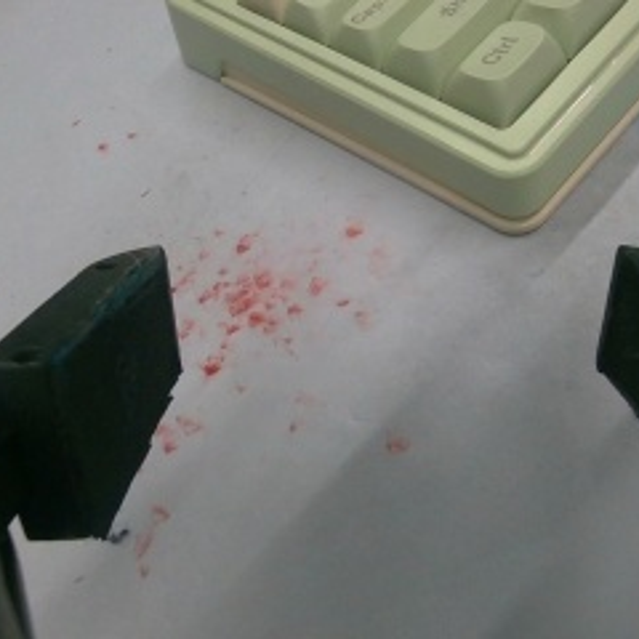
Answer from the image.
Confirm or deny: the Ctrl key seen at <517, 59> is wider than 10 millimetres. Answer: Yes.
